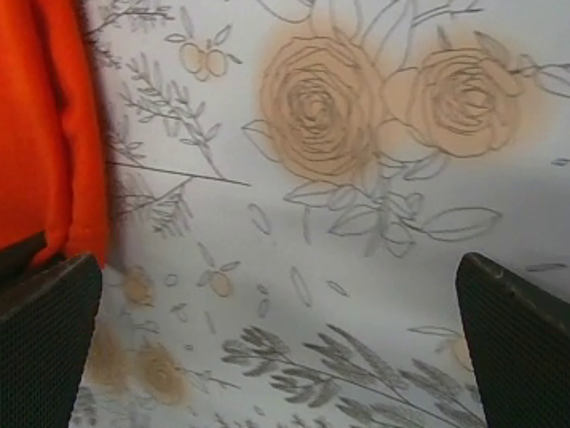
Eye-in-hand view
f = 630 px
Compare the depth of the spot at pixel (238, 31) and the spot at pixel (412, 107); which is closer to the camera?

spot at pixel (412, 107)

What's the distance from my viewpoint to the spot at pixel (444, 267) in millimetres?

164

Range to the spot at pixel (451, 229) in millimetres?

159

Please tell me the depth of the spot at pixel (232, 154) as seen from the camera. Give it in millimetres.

196

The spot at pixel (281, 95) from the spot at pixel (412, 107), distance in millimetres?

40

